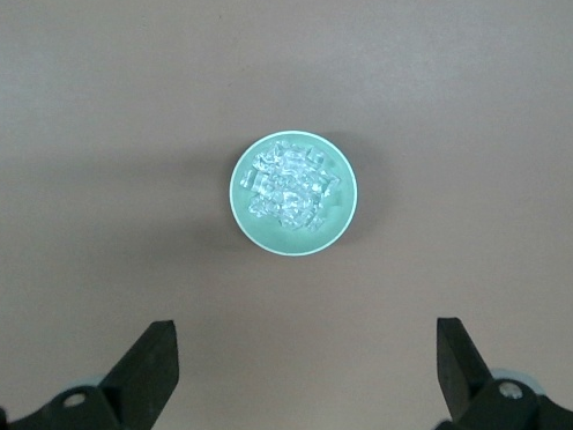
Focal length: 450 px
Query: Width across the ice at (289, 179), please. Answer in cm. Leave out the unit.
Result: 9.0
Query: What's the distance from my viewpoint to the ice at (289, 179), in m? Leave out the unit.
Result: 0.494
